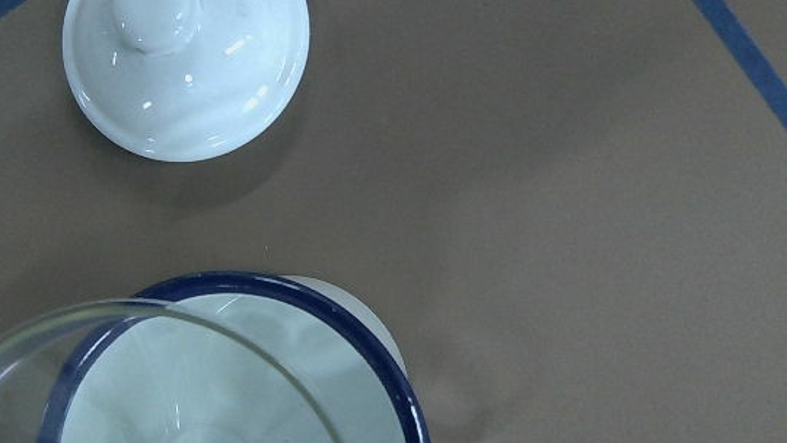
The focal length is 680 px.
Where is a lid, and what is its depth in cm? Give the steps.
Position in the image: (185, 31)
Endpoints: (63, 37), (308, 37)
Size in pixels = 308 - 63 = 245 px
Real size: about 10.5 cm
Distance from the camera = focal length * real size / size in pixels = 680 * 10.5 / 245 = 29.1 cm
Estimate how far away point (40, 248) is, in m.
0.297
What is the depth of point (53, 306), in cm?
29.3
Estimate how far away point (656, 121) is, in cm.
27.0
